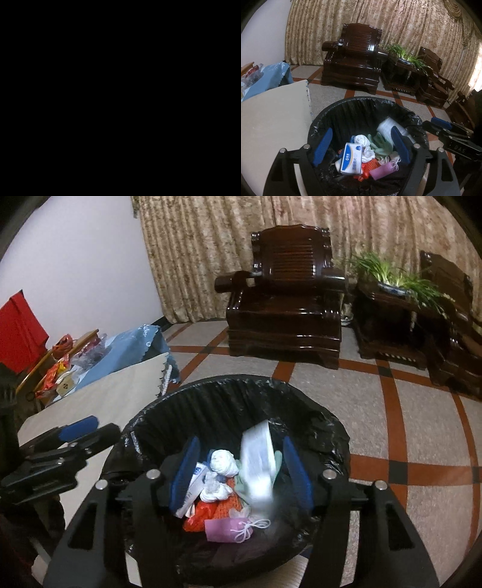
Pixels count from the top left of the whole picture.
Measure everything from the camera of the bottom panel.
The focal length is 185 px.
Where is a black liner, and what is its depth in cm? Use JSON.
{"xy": [235, 394], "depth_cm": 33.5}
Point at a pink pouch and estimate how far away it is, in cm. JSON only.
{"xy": [224, 529], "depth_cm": 21.1}
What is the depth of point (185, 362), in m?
1.478
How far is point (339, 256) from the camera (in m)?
1.084
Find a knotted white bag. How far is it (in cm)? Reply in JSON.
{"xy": [221, 461], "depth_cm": 32.3}
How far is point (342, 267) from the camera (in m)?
1.109
